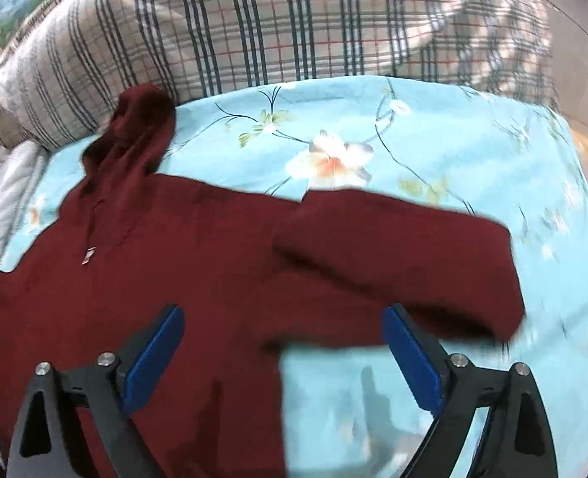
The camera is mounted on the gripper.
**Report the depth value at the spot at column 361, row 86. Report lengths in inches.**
13.1in.

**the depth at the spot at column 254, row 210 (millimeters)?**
266mm.

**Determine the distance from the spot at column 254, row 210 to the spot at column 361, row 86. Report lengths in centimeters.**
25.9cm.

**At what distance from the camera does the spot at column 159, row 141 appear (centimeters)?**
33.9cm.

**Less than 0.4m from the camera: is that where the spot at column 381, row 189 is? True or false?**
True.

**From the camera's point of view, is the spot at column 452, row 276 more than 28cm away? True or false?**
False.

